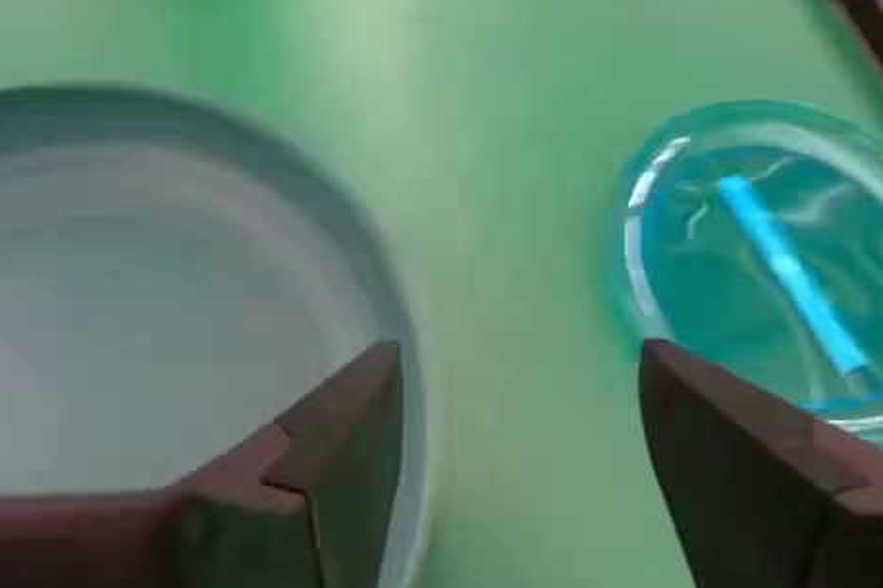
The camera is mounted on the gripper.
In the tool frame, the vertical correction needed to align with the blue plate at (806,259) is 2.6 centimetres down.
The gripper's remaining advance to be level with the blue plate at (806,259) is 14.6 centimetres.
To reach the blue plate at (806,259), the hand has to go right.
